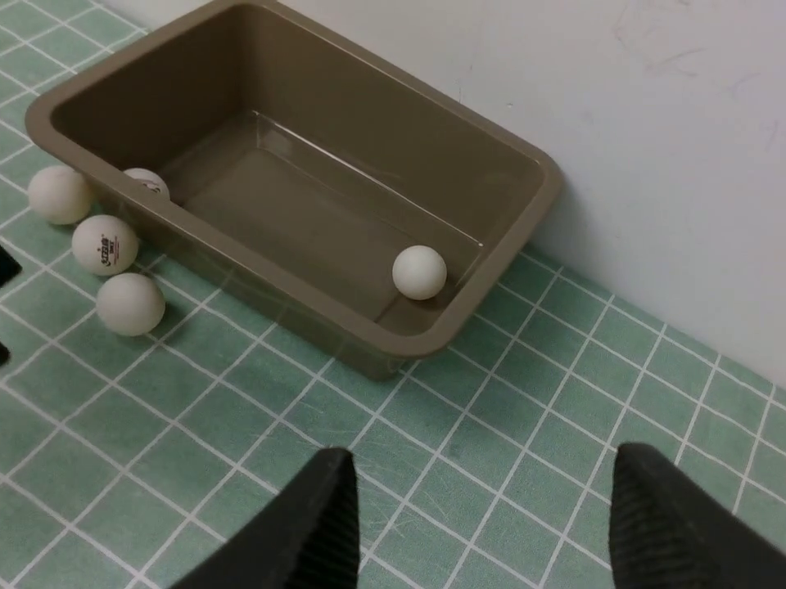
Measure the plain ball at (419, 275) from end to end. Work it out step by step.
Actual size ≈ 3.9 cm
Edges: (419, 245), (419, 299)
Size in the image = 299 - 245 = 54 px
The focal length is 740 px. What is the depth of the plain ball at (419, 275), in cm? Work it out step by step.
Depth = focal length × actual size / size in the image = 740 × 3.9 / 54 = 53.4 cm
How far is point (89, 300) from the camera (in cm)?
49.7
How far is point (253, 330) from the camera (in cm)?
51.3
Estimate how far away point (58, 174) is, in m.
0.505
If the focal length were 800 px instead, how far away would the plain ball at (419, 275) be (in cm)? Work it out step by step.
Depth = focal length × actual size / size in the image = 800 × 3.9 / 54 = 57.8 cm
